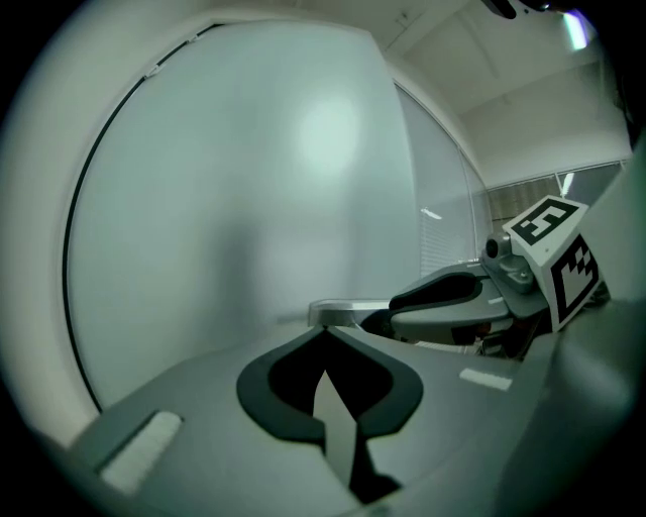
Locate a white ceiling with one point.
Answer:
(479, 61)

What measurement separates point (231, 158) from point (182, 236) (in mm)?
166

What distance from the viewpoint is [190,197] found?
19.9 cm

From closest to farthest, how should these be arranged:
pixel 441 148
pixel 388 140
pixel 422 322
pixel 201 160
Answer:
1. pixel 422 322
2. pixel 201 160
3. pixel 388 140
4. pixel 441 148

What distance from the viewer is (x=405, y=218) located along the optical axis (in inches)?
18.86

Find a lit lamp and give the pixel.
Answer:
(575, 28)

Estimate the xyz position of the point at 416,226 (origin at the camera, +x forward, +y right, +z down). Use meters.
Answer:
(0.520, 0.348, -0.115)

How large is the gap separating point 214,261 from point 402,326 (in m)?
0.28

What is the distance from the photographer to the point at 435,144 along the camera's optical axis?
0.72 meters

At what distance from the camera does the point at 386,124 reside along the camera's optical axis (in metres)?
0.49

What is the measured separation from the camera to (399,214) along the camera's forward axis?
458 millimetres

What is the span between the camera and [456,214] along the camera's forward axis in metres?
0.76

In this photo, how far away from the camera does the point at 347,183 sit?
35.1 centimetres

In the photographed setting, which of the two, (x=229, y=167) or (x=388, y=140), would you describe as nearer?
(x=229, y=167)

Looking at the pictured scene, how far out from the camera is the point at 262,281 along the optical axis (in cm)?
25.7

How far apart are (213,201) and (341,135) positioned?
1.183 feet

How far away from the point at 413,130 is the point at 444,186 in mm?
361

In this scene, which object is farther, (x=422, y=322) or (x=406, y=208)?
(x=406, y=208)

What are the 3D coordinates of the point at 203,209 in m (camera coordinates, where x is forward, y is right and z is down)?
(0.210, -0.202, -0.080)
